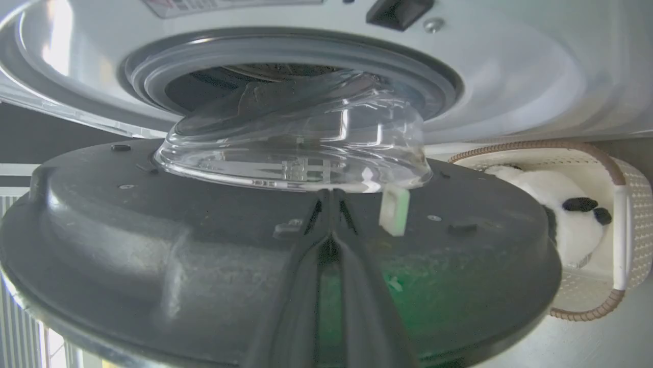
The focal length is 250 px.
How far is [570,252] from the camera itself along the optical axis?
0.343m

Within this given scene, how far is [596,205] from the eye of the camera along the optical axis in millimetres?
334

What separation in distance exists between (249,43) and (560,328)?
0.653 metres

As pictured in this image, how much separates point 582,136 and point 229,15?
39.2cm

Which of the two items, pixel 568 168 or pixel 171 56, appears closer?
pixel 171 56

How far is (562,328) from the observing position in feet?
1.409

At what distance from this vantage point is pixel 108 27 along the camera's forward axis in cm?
11.2

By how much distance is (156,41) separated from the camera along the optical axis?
129mm

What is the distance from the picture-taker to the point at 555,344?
1.440 feet

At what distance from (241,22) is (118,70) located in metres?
0.118

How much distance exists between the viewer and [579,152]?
29.9 centimetres

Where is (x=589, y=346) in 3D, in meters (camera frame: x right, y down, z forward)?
(0.445, 0.279, 0.388)

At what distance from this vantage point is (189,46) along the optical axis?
0.441 ft

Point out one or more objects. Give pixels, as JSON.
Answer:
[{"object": "grey gasket", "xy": [285, 50]}]

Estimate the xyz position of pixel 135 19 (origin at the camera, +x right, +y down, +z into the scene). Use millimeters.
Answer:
(-84, -71, 107)

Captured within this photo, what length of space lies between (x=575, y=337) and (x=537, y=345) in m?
0.077
